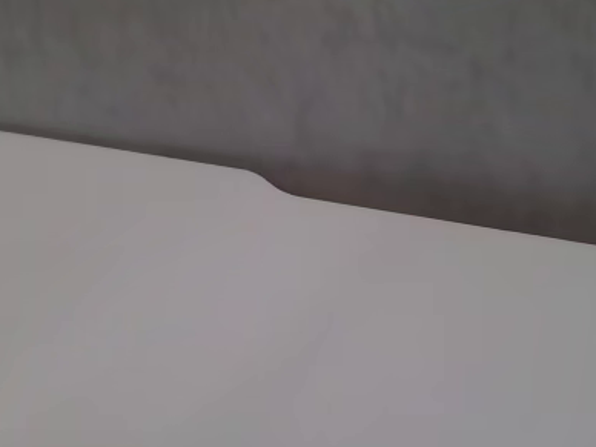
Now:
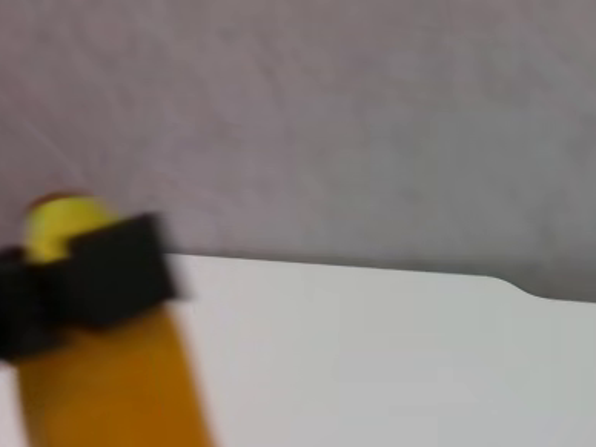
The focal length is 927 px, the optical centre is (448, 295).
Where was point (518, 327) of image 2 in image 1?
[260, 222]
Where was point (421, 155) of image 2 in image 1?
[176, 34]
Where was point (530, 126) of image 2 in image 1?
[287, 16]
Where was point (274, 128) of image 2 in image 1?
out of view
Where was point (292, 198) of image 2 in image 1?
[38, 67]
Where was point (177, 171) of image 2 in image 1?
out of view
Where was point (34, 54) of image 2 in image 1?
out of view
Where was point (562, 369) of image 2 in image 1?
[295, 265]
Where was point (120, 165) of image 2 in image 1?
out of view
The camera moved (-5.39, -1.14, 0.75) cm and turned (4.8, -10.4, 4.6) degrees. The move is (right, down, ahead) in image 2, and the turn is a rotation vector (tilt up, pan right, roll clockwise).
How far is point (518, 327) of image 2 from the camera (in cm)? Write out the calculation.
Match in image 1: (260, 222)
Lens distortion: small
Without the rotation = (260, 222) rotated by (-4.8, 10.4, -4.6) degrees = (429, 309)
Disparity in x = 429 - 518 = -89 px
Pixels from centre = 429 - 448 = -19 px
Depth = (focal length * move right - pixels from centre * move ahead) / disparity = (927 * (-5.39) - (-19) * 0.75) / (-89) = (-4996.53 - (-14.25)) / (-89) = -4982.28 / (-89) = 56.0 cm
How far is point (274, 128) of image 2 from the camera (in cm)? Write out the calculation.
Match in image 1: out of view, so can't triangulate
Depth by eye ≈ 67.4 cm
